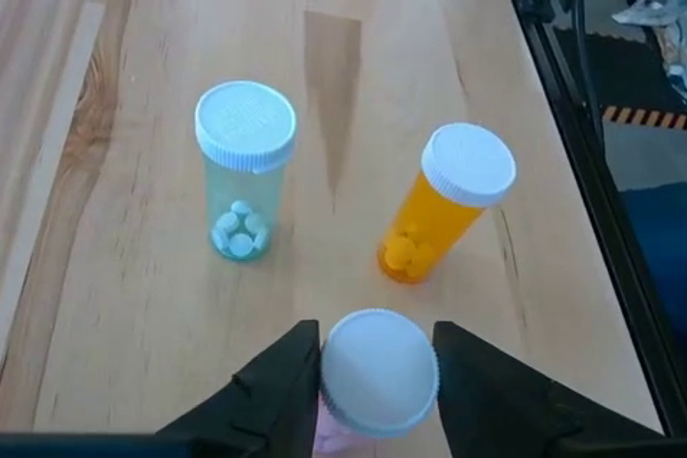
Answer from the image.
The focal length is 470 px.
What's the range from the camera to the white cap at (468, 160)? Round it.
Looks like 14 cm.
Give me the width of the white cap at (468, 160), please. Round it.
Looks like 3 cm.
